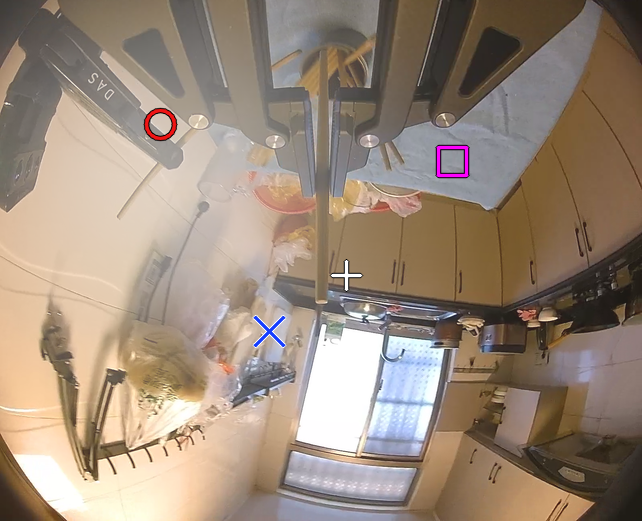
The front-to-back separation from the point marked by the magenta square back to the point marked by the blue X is 98.7cm.
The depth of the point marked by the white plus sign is 141.9cm.
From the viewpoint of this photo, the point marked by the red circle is 44.5cm away.
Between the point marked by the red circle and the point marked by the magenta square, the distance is 67.5cm.
